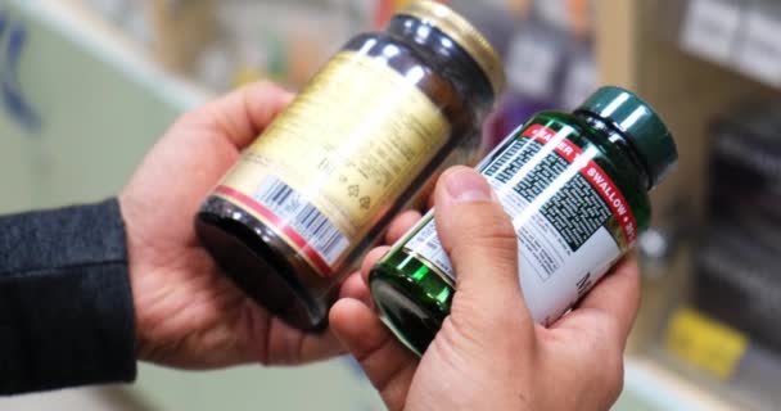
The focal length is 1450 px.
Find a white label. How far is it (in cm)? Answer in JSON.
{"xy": [549, 221], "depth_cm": 48.0}
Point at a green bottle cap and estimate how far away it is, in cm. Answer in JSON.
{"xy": [636, 129], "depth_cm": 49.8}
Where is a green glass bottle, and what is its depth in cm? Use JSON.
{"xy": [546, 211], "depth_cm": 48.0}
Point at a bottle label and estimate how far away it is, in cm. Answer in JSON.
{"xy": [338, 157], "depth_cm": 51.5}
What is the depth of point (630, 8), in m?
0.622
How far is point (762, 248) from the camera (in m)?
0.730
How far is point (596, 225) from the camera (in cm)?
48.4
